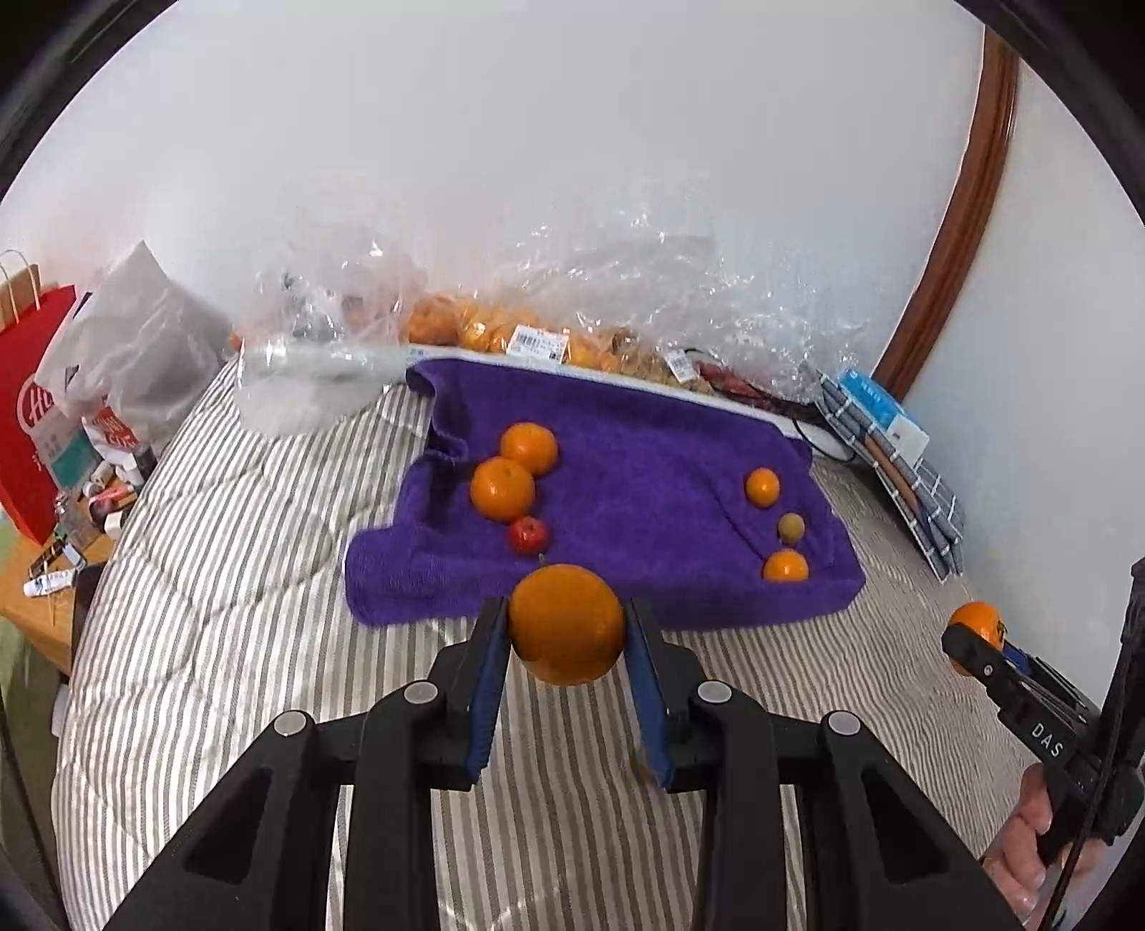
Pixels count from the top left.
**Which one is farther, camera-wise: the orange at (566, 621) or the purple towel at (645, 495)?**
The purple towel

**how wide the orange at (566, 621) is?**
0.029 m

